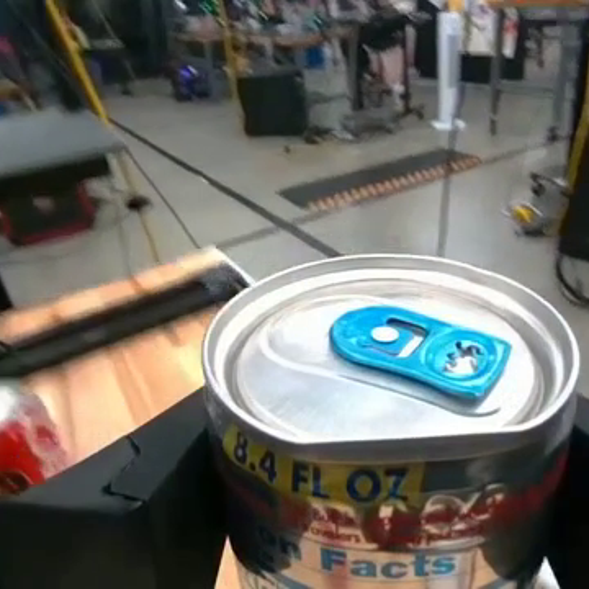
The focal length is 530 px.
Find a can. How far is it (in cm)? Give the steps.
Position in the image: (390, 360)
Edge pixels: (210, 422), (571, 422)
Apparent size = 571 - 210 = 361 px
True size ~ 4.8 cm
Distance = focal length * true size / apparent size = 530 * 4.8 / 361 = 7.0 cm
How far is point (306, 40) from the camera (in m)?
4.933
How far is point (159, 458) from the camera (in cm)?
6.9
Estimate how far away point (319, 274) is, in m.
0.093
